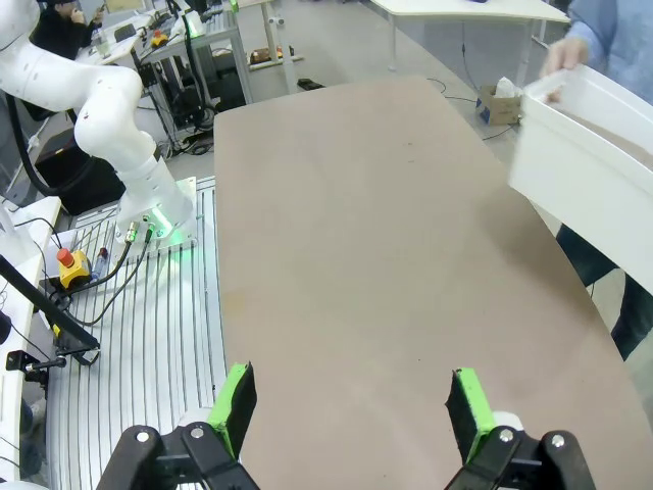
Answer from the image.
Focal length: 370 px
Operator: Of the two, the surface at (x=504, y=15) and the surface at (x=87, y=109), which one is farther back?
Robot: The surface at (x=504, y=15).
Operator: I'd like the distance from the camera to the surface at (x=123, y=155).
Robot: 64.1 centimetres.
Operator: Is the separation between the surface at (x=187, y=126) and the camera under 560 centimetres? Write 1 for yes and 0 for no.
Robot: 1
Operator: Give the depth of the surface at (x=556, y=348) relative to the camera.
Robot: 46.6 centimetres.
Operator: Let me check the distance from the surface at (x=504, y=15) to the surface at (x=187, y=126).
Robot: 212.4 centimetres.
Operator: depth of the surface at (x=103, y=414)
Robot: 60.4 centimetres.
Operator: Estimate, in the real 3D scene, the distance from the surface at (x=556, y=348) to the surface at (x=103, y=414).
Robot: 83.7 centimetres.
Operator: depth from camera for the surface at (x=209, y=157)
Robot: 220.0 centimetres.
